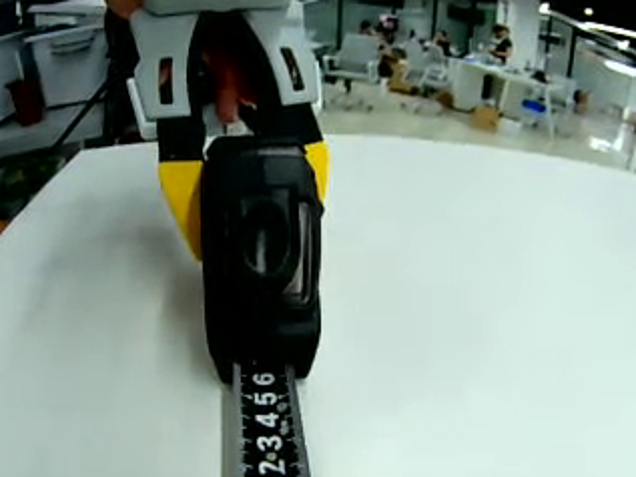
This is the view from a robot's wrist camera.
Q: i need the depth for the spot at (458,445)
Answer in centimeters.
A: 13.8 cm
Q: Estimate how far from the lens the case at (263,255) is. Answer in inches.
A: 5.6 in
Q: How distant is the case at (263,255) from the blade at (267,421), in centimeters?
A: 5.6 cm
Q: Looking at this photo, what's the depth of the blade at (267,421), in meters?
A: 0.129 m
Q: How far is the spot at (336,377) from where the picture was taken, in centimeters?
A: 16.5 cm
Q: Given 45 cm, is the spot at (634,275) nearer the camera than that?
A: yes
